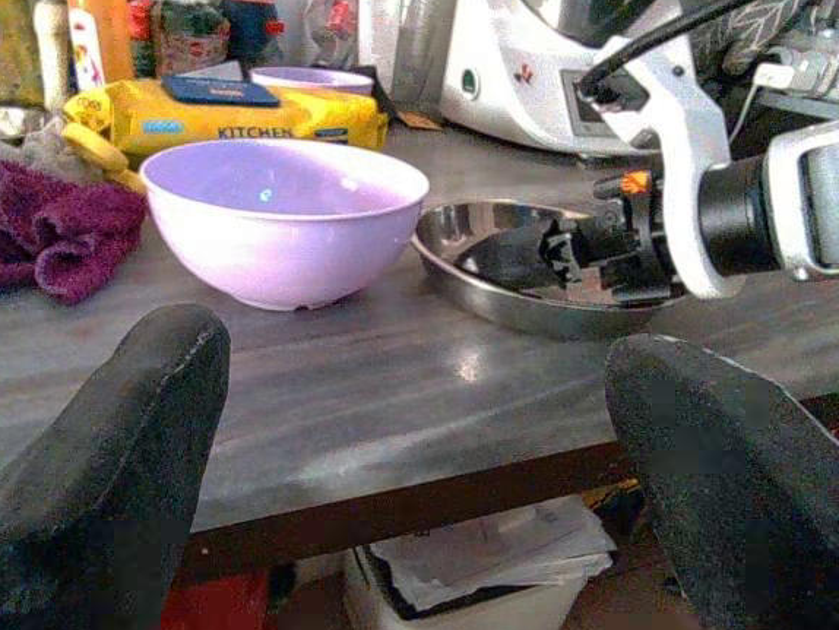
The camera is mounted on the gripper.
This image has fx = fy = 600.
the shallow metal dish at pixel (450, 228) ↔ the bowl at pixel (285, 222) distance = 5.8 inches
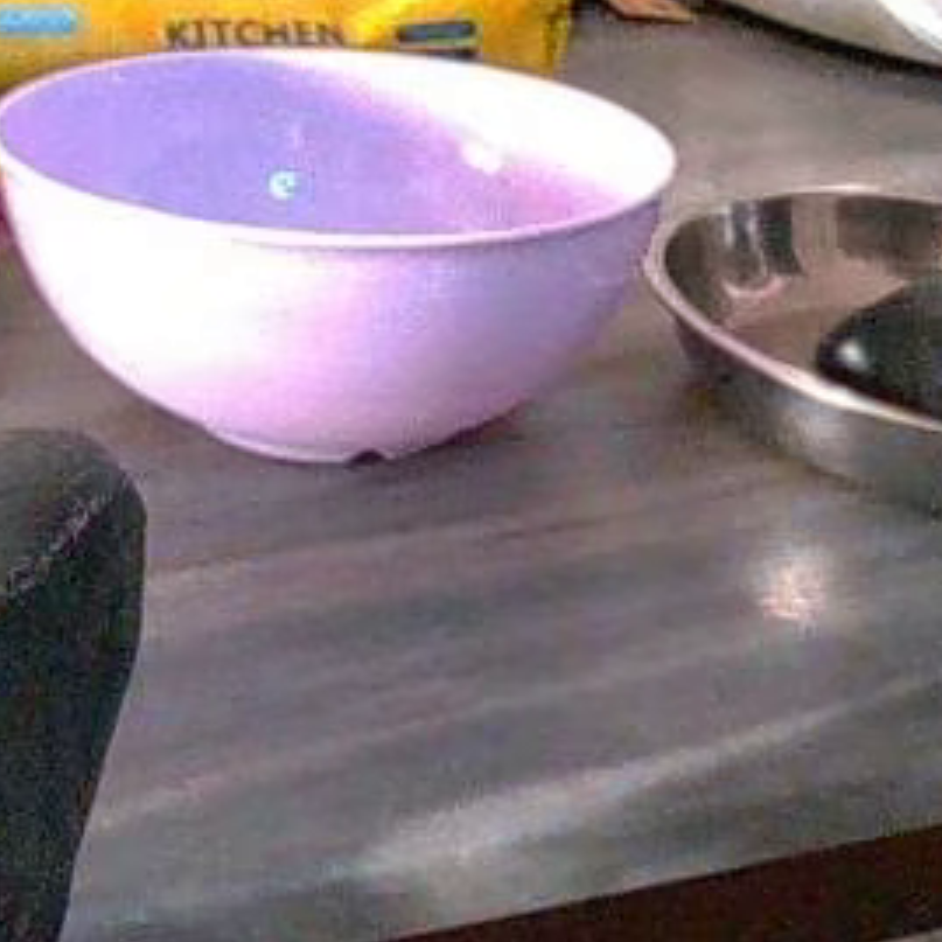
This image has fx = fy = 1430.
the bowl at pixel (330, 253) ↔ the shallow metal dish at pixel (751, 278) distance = 5.9 inches
